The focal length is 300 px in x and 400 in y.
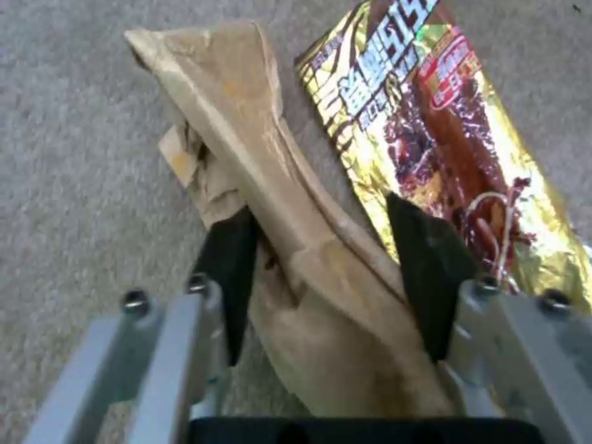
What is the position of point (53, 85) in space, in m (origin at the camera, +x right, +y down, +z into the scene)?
(-0.127, -0.054, 0.157)

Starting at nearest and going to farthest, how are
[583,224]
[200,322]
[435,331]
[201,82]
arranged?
1. [200,322]
2. [435,331]
3. [201,82]
4. [583,224]

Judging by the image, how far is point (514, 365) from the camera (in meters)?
0.066

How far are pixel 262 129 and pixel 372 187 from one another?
59 millimetres

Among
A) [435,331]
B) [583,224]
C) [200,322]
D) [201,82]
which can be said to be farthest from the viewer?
[583,224]

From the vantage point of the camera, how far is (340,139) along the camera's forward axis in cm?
15.4

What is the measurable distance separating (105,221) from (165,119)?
48 millimetres

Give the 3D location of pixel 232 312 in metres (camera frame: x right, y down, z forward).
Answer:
(-0.019, 0.020, 0.088)

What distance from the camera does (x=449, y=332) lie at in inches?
3.51

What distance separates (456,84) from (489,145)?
0.025 metres

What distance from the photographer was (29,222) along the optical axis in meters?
0.132

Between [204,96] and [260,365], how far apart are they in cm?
8.5

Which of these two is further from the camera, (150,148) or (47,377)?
(150,148)

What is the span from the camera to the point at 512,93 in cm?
18.4

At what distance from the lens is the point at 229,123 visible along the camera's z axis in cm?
11.7

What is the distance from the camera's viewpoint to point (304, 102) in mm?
166

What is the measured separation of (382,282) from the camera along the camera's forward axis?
0.118 meters

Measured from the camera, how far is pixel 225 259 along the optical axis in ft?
0.302

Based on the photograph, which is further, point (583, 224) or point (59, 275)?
point (583, 224)

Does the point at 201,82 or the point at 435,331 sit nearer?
the point at 435,331

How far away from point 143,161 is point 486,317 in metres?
0.146

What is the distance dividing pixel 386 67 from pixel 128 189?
13.1cm

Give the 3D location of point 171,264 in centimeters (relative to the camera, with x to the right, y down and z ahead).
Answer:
(-5.3, 1.3, 12.9)
